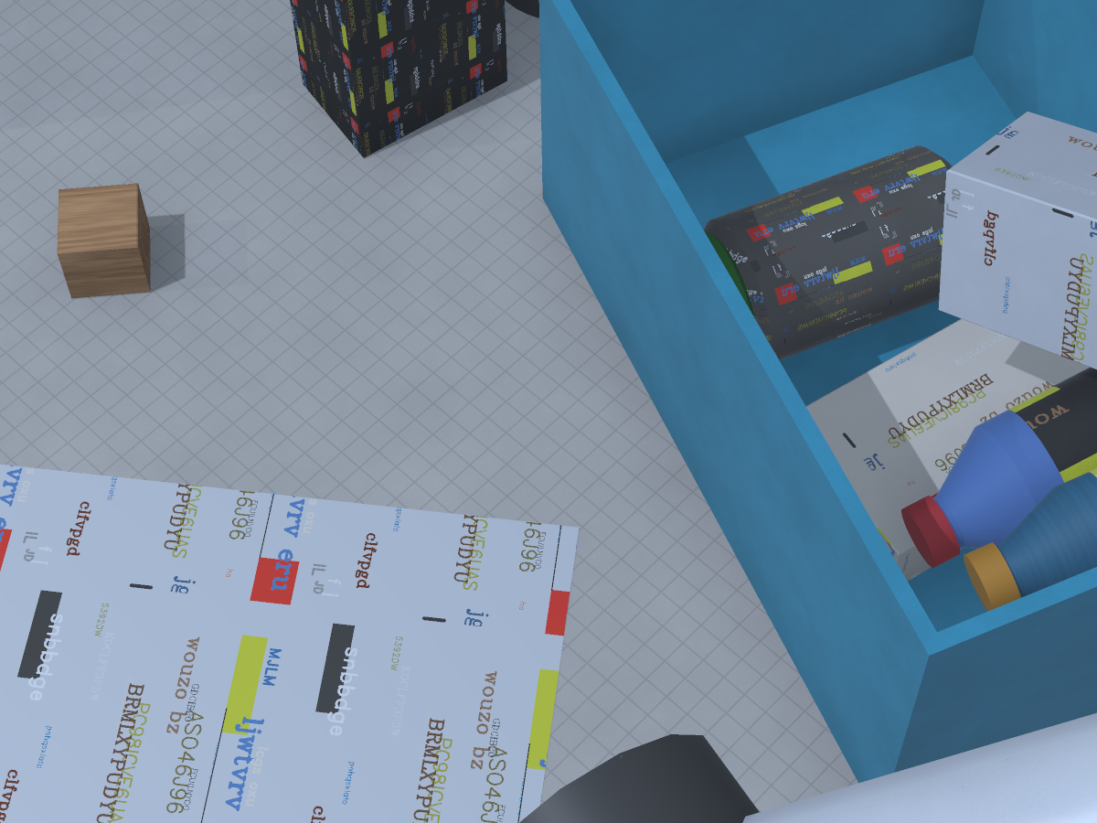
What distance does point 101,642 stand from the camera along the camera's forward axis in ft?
3.573

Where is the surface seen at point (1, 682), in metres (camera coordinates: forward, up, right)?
(1.078, -0.126, -0.254)

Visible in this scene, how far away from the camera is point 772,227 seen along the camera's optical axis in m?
1.115

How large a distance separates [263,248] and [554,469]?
20.2 cm

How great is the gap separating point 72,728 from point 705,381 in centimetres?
33.0

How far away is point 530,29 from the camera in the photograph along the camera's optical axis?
1.285 m

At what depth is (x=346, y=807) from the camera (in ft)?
3.427

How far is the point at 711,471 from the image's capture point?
3.602ft

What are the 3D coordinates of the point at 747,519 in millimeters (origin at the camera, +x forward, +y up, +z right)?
(1069, -50, 92)

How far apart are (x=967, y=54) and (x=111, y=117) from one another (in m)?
0.466

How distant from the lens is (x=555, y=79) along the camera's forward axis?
111.5cm

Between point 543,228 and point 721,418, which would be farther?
point 543,228

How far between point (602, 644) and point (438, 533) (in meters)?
0.098

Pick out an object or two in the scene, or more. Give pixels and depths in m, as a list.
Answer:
- bottle (1008, 470): 1.019 m
- jar (838, 250): 1.112 m

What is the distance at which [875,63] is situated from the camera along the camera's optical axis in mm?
1236

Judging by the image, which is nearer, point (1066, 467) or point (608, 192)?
point (1066, 467)

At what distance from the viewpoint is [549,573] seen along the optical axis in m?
1.106

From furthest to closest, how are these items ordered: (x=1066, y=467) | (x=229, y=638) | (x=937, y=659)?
(x=229, y=638) > (x=1066, y=467) > (x=937, y=659)
